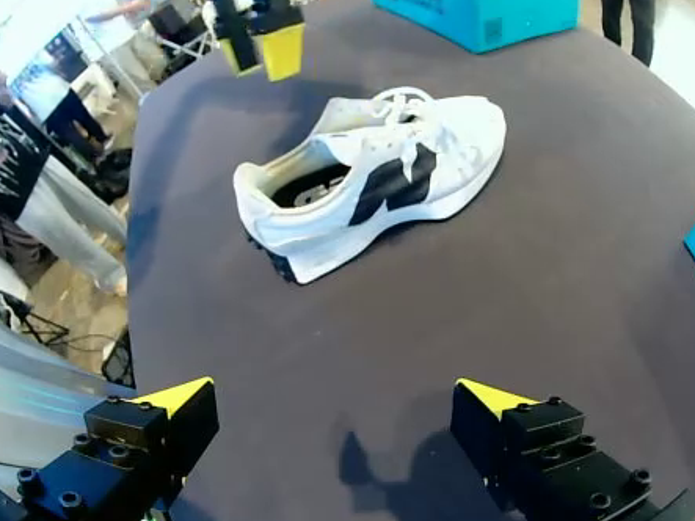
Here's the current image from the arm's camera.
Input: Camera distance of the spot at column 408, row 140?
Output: About 0.261m from the camera.
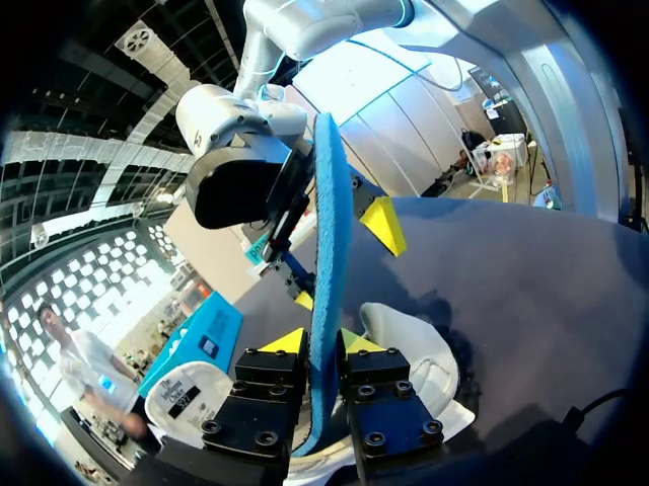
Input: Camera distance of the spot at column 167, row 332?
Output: About 5.206m from the camera.
